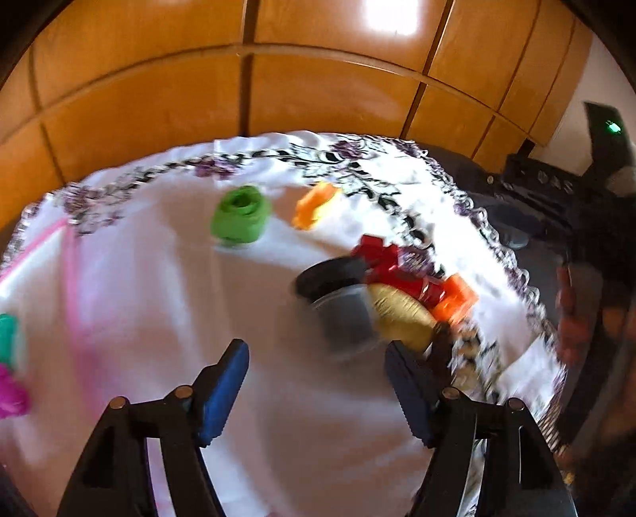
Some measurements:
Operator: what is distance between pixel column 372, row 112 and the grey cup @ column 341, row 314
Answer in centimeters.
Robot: 47.3
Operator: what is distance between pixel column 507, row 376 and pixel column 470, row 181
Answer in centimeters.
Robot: 19.8
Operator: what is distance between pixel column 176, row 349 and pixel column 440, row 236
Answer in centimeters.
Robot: 30.7
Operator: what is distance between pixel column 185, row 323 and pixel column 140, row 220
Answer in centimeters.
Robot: 13.9
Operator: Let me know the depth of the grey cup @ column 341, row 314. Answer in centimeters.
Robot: 16.0
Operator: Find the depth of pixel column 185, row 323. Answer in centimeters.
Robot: 16.6
